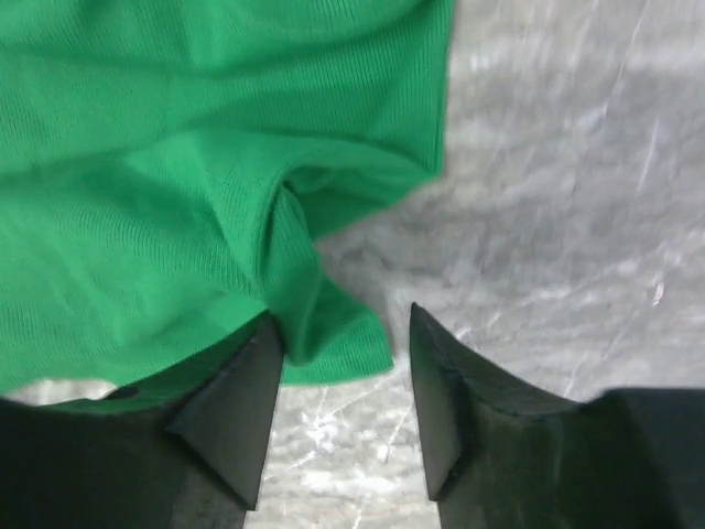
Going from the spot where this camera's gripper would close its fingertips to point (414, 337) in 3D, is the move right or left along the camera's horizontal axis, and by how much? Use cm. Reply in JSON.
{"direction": "right", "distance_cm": 2.2}

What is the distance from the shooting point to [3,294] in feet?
0.654

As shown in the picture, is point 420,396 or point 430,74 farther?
point 430,74

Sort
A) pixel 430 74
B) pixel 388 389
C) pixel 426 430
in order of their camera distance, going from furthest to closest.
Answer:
pixel 388 389, pixel 430 74, pixel 426 430

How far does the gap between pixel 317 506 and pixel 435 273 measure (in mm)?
151

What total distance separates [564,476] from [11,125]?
225 millimetres

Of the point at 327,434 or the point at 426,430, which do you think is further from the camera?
the point at 327,434

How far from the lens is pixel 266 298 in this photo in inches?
6.20

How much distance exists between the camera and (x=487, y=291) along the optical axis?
19.3 centimetres

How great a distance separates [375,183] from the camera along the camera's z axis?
0.174 meters

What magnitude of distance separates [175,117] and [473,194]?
0.124 m

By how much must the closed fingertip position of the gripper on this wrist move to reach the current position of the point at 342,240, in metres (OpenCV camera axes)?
(-0.003, -0.028, 0.039)

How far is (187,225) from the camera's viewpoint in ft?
0.540

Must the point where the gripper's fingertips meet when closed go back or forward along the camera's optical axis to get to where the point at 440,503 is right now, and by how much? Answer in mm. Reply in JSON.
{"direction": "back", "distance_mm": 56}

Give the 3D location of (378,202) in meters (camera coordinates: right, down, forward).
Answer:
(0.007, -0.025, 0.180)

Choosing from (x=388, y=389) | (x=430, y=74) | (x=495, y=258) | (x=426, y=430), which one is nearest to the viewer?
(x=426, y=430)

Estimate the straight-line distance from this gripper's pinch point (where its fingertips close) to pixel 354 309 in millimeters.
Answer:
41

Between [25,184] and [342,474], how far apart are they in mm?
204

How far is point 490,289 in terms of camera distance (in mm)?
192

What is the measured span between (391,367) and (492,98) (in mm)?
125

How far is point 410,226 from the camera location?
18.5 cm

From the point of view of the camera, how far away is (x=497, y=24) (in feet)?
0.519

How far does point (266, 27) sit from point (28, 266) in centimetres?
15.0

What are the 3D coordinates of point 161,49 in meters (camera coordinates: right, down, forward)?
(-0.076, -0.081, 0.163)

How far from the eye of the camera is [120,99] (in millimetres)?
171

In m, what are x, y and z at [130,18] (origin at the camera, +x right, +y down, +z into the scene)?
(-0.085, -0.090, 0.157)

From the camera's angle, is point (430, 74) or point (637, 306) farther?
point (637, 306)
